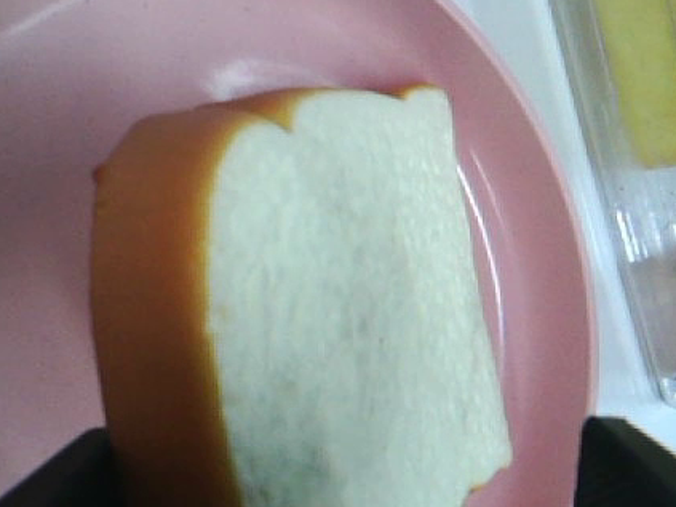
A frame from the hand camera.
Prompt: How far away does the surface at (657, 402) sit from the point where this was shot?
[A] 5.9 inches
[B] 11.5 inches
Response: [B] 11.5 inches

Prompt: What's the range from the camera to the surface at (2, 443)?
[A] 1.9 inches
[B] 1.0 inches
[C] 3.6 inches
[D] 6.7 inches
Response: [D] 6.7 inches

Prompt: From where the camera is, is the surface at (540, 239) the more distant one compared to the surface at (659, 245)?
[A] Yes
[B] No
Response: [B] No

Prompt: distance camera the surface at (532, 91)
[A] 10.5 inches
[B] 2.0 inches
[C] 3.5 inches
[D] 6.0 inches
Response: [A] 10.5 inches

